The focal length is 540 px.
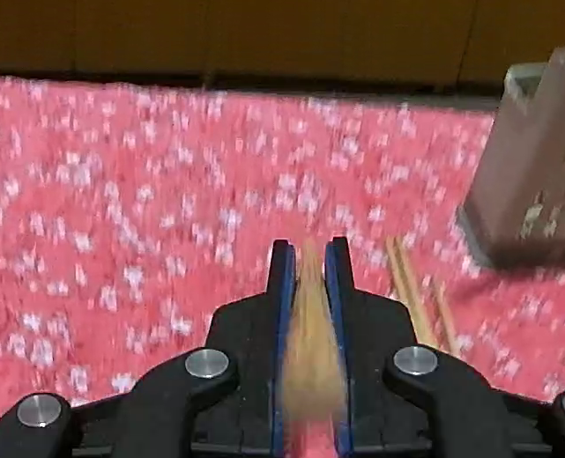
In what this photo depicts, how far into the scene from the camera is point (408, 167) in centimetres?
37.0

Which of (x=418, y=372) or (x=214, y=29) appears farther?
(x=214, y=29)

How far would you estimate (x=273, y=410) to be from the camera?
7.4 centimetres

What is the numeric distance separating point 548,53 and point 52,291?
64.19 inches

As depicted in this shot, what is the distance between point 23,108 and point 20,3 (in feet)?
3.777

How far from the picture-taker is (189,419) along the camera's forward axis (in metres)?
0.072

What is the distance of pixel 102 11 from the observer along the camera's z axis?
1.314m

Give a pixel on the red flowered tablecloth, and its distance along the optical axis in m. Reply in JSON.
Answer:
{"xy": [4, 253], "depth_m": 0.287}

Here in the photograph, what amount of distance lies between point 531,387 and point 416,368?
219mm

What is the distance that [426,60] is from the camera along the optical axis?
149.4 centimetres

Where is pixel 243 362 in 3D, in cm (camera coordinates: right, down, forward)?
(-0.6, 2.1, 8.3)

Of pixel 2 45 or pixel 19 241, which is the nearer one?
pixel 19 241

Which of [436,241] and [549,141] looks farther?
[436,241]

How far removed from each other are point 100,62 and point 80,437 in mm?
1527

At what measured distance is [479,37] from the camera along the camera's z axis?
1.433m

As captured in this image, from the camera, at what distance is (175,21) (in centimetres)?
135.3

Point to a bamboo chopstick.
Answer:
(310, 358)

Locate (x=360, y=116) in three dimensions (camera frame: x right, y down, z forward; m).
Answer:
(0.059, -0.085, 0.408)

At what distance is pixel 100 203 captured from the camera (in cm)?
32.2
